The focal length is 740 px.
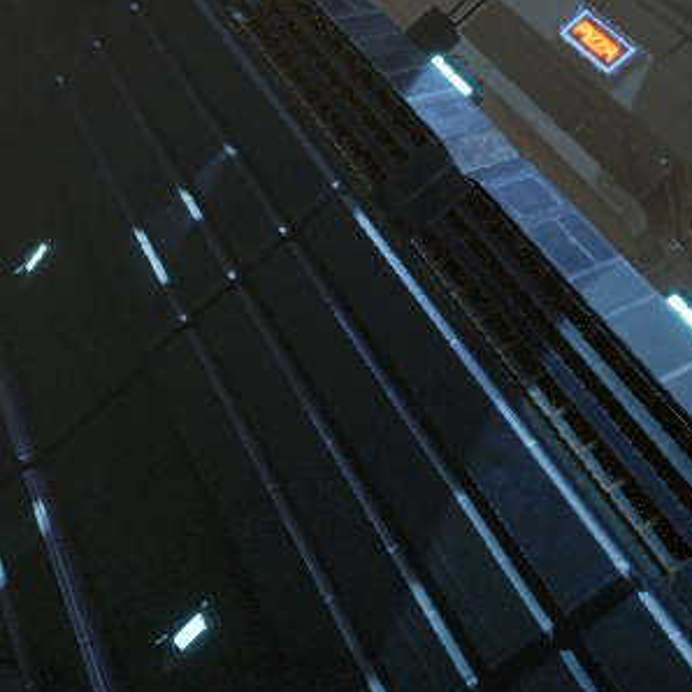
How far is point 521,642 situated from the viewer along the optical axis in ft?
23.9

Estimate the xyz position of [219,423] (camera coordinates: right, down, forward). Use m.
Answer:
(-1.57, 0.97, 9.73)

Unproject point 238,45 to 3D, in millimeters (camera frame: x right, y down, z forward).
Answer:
(-1731, -4983, 12226)

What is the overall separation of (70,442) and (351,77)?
22.0 ft

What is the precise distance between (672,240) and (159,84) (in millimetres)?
12672

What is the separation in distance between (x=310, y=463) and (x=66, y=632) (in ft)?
13.0

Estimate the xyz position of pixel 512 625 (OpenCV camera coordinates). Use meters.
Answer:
(1.68, 2.76, 7.38)

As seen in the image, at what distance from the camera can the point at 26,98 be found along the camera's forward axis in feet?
45.0

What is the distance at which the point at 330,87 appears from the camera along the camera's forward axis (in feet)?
36.3

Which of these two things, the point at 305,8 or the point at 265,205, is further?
the point at 305,8

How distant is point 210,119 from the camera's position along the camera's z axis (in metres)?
11.5

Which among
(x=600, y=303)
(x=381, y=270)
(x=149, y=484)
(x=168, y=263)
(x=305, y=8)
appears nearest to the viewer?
(x=600, y=303)

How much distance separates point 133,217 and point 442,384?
593cm

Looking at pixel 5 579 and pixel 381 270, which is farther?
pixel 5 579

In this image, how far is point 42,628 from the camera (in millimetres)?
10141

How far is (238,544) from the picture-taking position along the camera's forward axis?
9.11 metres

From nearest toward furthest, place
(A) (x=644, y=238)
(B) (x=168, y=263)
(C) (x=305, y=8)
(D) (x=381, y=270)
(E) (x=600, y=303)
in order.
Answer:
1. (E) (x=600, y=303)
2. (D) (x=381, y=270)
3. (B) (x=168, y=263)
4. (C) (x=305, y=8)
5. (A) (x=644, y=238)

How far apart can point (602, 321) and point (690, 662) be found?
3.57 meters

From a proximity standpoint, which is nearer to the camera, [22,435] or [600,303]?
[600,303]

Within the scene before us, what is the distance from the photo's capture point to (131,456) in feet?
34.6

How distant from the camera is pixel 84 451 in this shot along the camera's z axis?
35.9 feet

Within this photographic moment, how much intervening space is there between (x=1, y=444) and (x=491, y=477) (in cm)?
749

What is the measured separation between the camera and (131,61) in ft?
41.6
